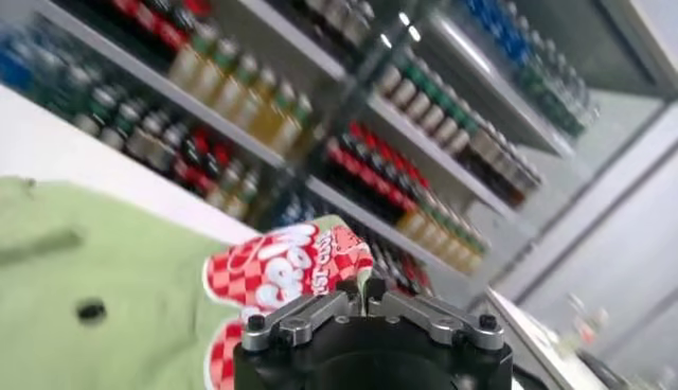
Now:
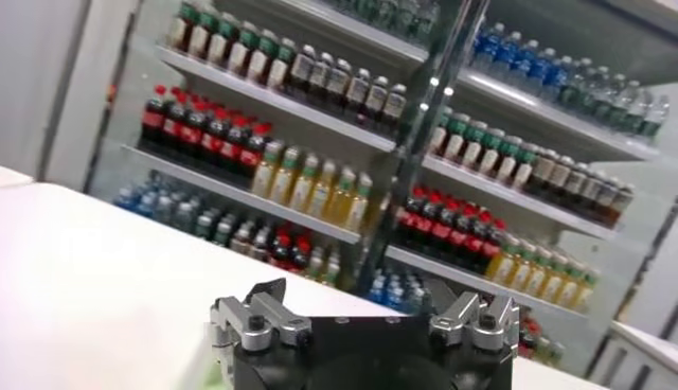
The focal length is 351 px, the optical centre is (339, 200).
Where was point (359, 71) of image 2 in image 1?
out of view
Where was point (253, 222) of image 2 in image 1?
[167, 115]
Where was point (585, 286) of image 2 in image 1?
[476, 254]
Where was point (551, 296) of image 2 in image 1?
[447, 257]
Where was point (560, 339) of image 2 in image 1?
[442, 292]
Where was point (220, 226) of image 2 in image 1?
[125, 109]
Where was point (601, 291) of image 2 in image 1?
[487, 261]
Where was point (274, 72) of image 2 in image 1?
out of view
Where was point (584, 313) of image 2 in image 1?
[468, 276]
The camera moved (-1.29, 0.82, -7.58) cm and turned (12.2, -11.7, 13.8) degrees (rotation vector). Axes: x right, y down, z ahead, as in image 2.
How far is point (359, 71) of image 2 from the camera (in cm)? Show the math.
Same point in image 1: out of view, so can't triangulate
Estimated depth ≈ 125.3 cm
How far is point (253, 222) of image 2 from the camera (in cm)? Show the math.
Same point in image 1: (167, 115)
Lens distortion: small
With the camera's turn undone = (167, 115) rotated by (-12.2, 11.7, -13.8) degrees = (245, 225)
Disparity in x = 245 − 253 = -8 px, too small to triangulate
Estimated depth ≈ 140.2 cm
